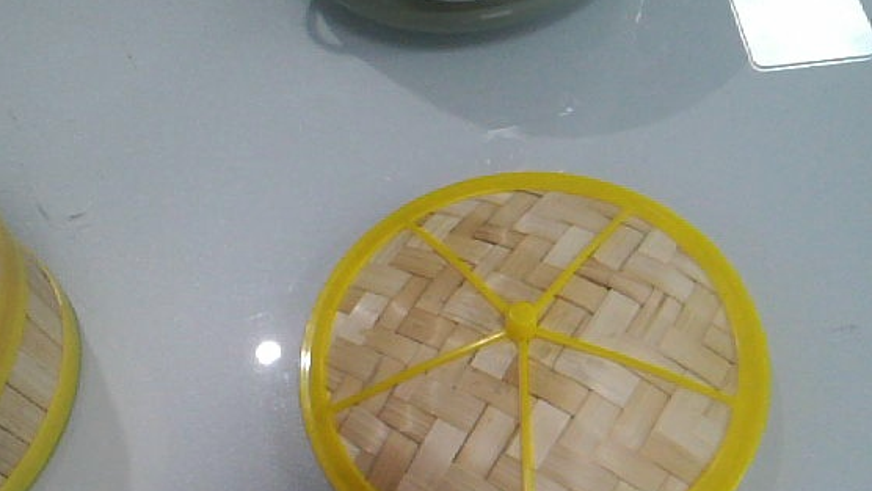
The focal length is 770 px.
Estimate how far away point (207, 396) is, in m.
0.402
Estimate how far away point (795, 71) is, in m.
0.455
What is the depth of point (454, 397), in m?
0.347
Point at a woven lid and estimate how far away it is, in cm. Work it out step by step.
Position in the image: (530, 334)
Edge pixels: (303, 373), (767, 373)
Size in pixels = 767 − 303 = 464 px
Real size ≈ 21.5 cm
Depth = focal length × real size / size in pixels = 770 × 21.5 / 464 = 35.7 cm
